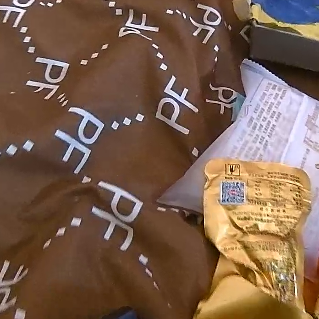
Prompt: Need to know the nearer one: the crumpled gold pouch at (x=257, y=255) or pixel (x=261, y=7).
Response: The crumpled gold pouch at (x=257, y=255), it seems.

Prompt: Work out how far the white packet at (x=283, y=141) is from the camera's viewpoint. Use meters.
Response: The camera is 0.199 meters from the white packet at (x=283, y=141).

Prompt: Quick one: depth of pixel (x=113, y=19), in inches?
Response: Around 9.6 inches.

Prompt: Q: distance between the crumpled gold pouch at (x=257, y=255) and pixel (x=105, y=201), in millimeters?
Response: Roughly 81 millimeters.

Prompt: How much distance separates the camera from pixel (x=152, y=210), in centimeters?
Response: I'd say 17.2 centimeters.

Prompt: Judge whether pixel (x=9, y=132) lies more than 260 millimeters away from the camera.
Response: No

